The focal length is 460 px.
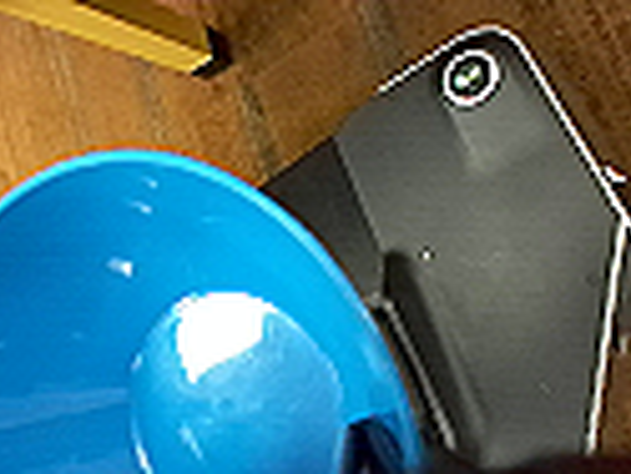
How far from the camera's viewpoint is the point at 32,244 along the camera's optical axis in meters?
0.154

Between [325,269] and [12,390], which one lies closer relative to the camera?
[325,269]

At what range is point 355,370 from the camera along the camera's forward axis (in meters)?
0.138

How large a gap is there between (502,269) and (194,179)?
39.0 centimetres

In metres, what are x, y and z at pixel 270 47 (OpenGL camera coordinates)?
(-0.094, 0.394, -0.945)

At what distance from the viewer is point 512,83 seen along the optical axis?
444mm

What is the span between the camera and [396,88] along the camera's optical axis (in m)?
0.519

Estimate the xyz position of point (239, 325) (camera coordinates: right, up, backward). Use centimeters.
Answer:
(-2.9, -3.5, -17.8)

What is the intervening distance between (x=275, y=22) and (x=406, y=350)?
743 millimetres

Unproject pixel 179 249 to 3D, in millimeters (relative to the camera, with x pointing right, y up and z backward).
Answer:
(-50, -5, -166)

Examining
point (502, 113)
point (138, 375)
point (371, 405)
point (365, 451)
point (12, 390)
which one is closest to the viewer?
point (365, 451)

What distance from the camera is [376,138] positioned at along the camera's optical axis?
533 mm

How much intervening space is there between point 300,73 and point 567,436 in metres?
0.756

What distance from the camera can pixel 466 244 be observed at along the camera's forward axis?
1.537ft

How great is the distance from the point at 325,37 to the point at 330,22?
0.092 ft

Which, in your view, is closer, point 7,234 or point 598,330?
point 7,234

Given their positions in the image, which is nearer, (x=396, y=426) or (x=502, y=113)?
(x=396, y=426)

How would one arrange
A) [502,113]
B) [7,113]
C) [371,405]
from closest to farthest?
[371,405] → [502,113] → [7,113]

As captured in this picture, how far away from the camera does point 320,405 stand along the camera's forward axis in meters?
0.160

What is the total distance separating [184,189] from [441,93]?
16.30 inches

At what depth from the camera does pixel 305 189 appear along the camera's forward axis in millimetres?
647

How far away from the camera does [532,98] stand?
43.3 cm

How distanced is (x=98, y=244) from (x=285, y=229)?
77 millimetres
